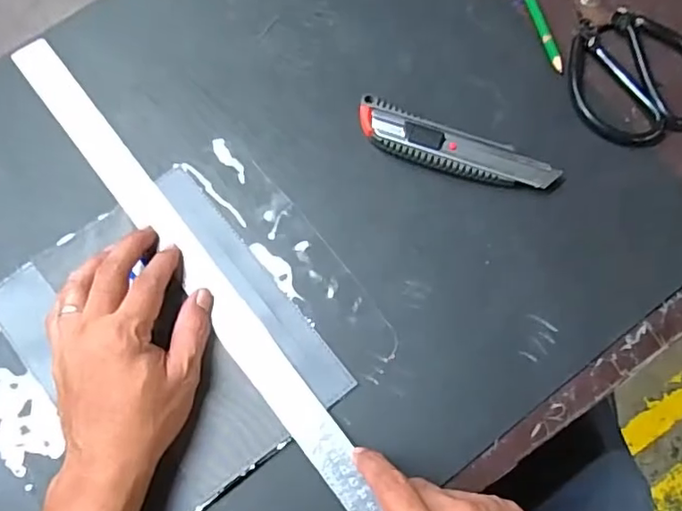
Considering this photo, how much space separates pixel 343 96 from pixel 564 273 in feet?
0.73

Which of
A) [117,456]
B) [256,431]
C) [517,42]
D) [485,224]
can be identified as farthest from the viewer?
[517,42]

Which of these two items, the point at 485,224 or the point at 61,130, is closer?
the point at 485,224

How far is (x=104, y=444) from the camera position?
0.35 meters

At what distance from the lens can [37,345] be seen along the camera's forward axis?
0.43 metres

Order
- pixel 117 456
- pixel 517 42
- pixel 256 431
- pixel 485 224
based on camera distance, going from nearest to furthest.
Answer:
pixel 117 456 < pixel 256 431 < pixel 485 224 < pixel 517 42

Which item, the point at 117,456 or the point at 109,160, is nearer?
the point at 117,456

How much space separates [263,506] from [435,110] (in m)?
0.32

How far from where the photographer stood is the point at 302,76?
0.49 meters

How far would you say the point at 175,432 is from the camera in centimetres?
38.2

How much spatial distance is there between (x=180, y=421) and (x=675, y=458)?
1.07m

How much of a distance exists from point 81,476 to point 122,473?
25 millimetres

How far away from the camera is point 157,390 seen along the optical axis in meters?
0.37

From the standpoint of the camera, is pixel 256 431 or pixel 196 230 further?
pixel 196 230

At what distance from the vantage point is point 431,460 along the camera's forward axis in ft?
1.24

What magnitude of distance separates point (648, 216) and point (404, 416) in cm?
23.9

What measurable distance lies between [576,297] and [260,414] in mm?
241

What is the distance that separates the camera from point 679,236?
425 millimetres

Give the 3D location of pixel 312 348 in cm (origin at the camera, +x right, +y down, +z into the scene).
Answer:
(-1.9, 6.9, 41.4)

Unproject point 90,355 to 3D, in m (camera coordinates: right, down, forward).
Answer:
(-0.153, 0.063, 0.366)

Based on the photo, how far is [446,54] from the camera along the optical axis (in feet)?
1.59

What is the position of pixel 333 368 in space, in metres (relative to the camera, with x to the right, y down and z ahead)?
(-0.004, 0.082, 0.408)

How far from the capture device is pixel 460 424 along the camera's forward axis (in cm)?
38.7
